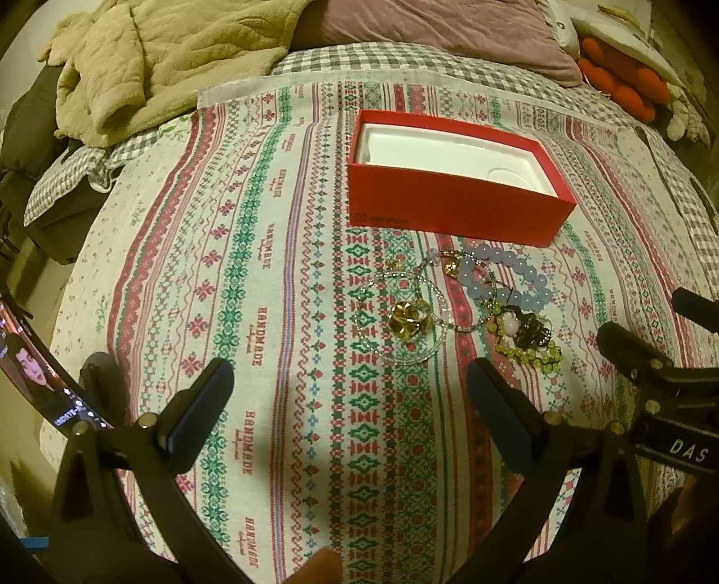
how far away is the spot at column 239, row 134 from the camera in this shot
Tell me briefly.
13.0 in, roughly.
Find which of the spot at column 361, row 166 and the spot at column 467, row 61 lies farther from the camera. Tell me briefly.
Looks like the spot at column 467, row 61.
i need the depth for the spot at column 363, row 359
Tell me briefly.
The camera is 6.4 in from the spot at column 363, row 359.
